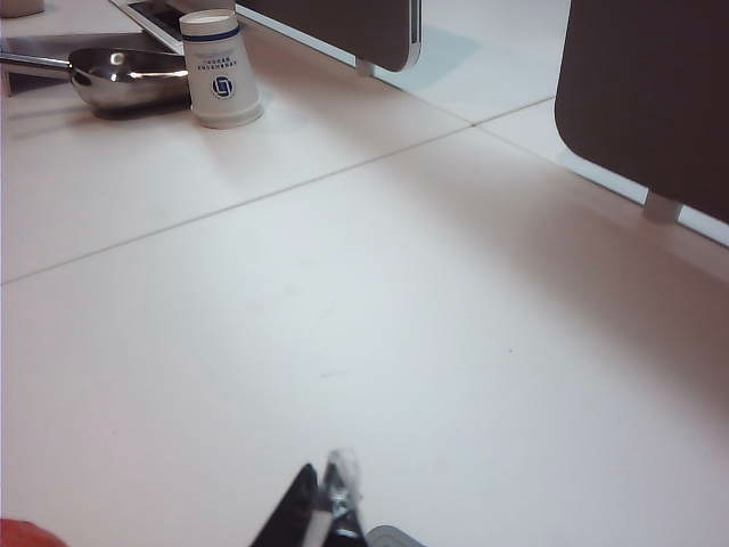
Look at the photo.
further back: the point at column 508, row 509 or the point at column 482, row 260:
The point at column 482, row 260
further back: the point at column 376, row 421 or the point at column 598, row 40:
The point at column 598, row 40
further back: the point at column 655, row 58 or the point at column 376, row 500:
The point at column 655, row 58
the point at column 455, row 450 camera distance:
9.2 in
